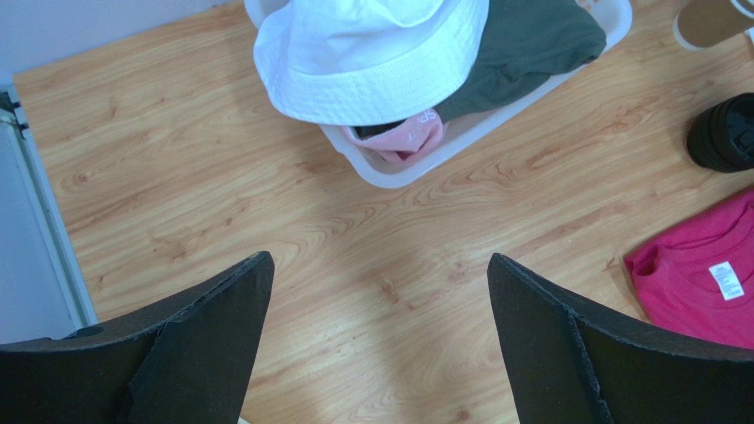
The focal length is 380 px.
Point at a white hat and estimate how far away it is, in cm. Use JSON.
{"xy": [362, 60], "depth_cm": 32.4}
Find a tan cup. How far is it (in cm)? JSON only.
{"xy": [710, 19], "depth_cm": 45.6}
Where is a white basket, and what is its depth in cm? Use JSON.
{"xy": [389, 175], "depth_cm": 37.1}
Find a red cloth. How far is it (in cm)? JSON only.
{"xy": [708, 242], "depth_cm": 47.8}
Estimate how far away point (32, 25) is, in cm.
41.1
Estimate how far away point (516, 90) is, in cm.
36.9
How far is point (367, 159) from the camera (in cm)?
37.5
